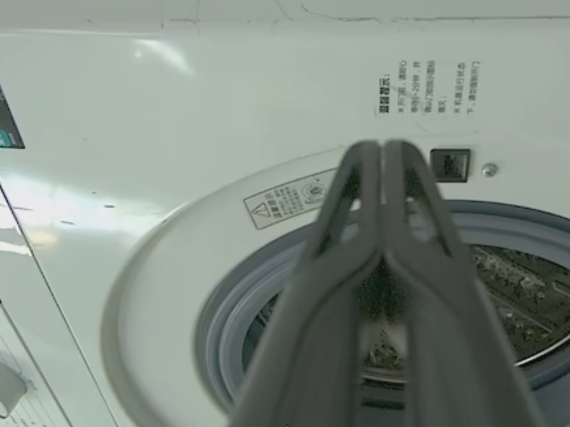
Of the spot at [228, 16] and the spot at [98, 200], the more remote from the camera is the spot at [98, 200].
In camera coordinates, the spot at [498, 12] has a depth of 26.7 centimetres.
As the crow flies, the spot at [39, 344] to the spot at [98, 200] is 15.8 centimetres.
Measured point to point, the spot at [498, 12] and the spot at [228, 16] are 12.0 centimetres apart.
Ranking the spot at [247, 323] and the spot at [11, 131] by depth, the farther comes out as the spot at [247, 323].
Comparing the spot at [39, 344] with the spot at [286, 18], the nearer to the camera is the spot at [286, 18].
